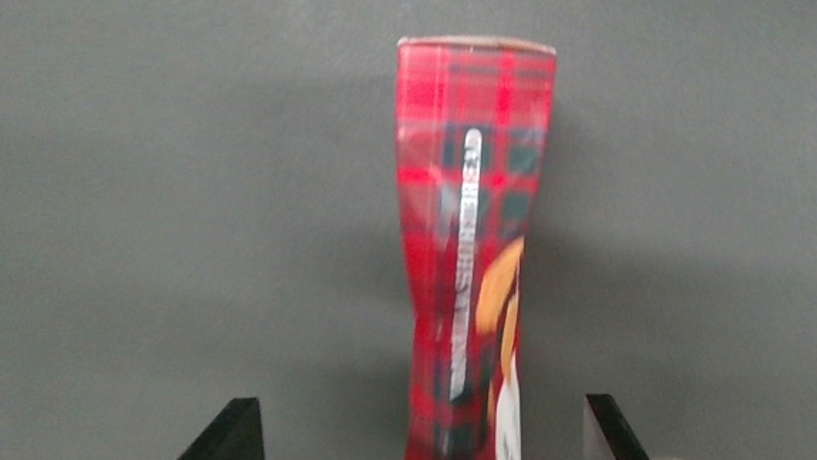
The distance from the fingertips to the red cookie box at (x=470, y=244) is 0.051 metres.
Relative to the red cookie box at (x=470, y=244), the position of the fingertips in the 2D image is lower.
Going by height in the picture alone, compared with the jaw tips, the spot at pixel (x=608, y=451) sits lower.
